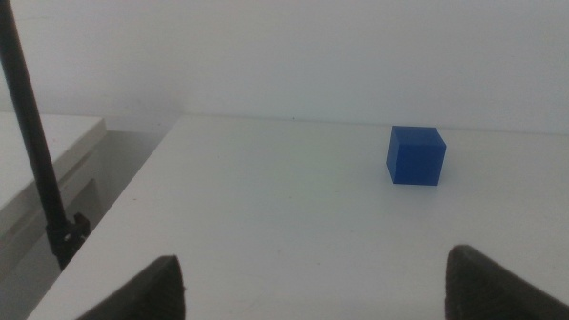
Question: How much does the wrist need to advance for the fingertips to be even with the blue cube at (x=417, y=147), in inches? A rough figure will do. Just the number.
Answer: 13

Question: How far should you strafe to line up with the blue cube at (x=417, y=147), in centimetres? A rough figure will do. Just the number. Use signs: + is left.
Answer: -12

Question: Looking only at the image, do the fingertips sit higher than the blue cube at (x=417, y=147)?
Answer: no

